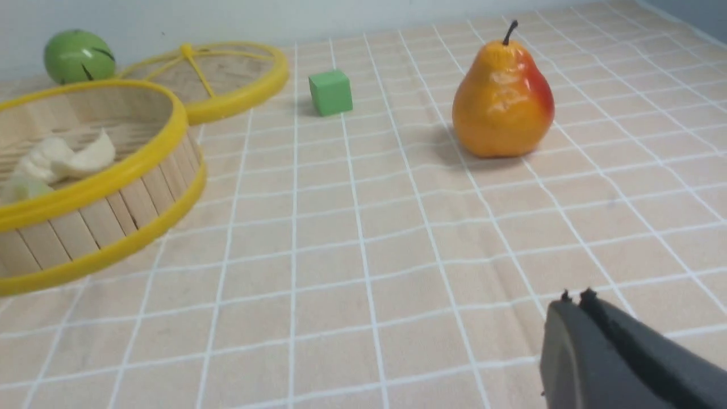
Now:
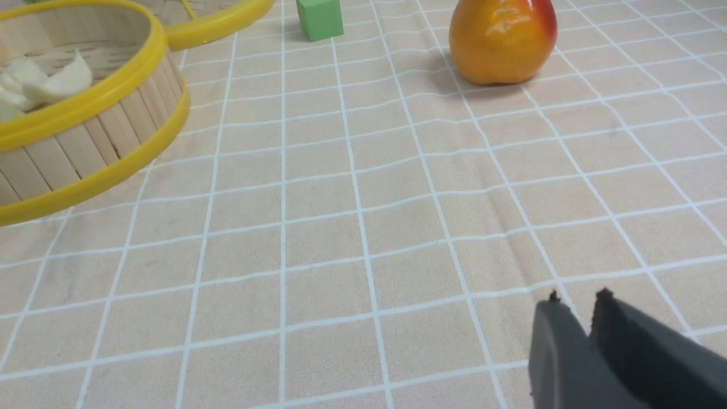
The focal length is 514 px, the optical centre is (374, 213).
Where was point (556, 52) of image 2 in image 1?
[555, 126]
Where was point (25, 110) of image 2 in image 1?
[50, 183]
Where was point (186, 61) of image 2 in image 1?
[203, 135]
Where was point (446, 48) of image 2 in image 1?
[450, 122]
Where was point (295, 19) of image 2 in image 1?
[307, 96]
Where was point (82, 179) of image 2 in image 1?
[100, 249]
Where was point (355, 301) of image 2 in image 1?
[363, 370]
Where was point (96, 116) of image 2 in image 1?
[118, 190]
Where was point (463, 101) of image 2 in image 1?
[467, 172]
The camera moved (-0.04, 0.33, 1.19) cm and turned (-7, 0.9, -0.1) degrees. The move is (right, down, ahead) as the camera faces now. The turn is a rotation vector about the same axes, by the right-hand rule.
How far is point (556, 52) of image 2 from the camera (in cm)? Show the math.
Match in image 1: (555, 126)
Lens distortion: small
Without the rotation = (555, 126) rotated by (7, -0.9, 0.1) degrees = (551, 61)
Disparity in y = 61 − 52 = 9 px, too small to triangulate
Depth by eye ≈ 43.9 cm
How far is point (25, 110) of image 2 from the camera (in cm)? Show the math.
Match in image 1: (50, 183)
Lens distortion: small
Without the rotation = (50, 183) rotated by (7, -0.9, 0.1) degrees = (34, 118)
Disparity in x = 34 − 25 = 9 px, too small to triangulate
Depth by eye ≈ 39.7 cm
